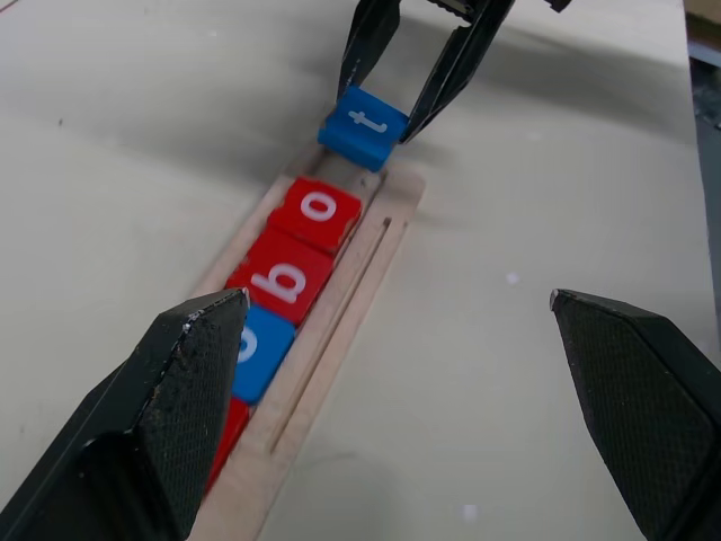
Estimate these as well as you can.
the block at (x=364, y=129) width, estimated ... 29 mm
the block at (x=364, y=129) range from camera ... 192 mm
